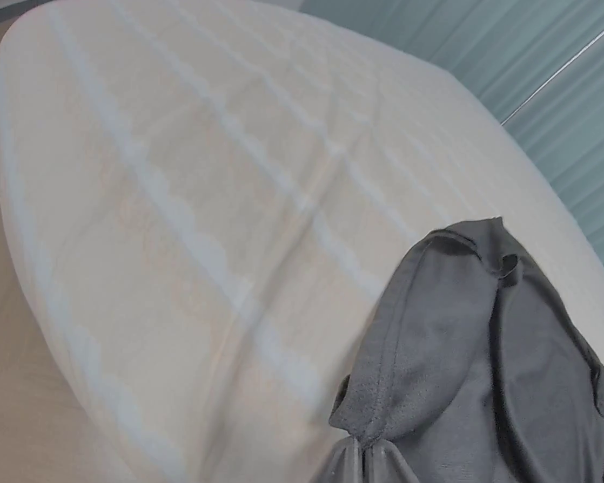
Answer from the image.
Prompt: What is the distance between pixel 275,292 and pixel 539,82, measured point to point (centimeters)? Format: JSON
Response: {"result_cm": 168.9}

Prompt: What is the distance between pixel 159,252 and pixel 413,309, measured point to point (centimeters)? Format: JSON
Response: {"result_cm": 15.3}

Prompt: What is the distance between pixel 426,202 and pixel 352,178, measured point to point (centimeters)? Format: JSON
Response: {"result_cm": 8.9}

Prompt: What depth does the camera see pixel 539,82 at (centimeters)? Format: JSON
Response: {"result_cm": 102.3}

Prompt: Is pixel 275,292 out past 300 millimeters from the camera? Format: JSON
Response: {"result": false}

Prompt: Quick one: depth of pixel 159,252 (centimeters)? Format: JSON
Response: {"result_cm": 13.9}

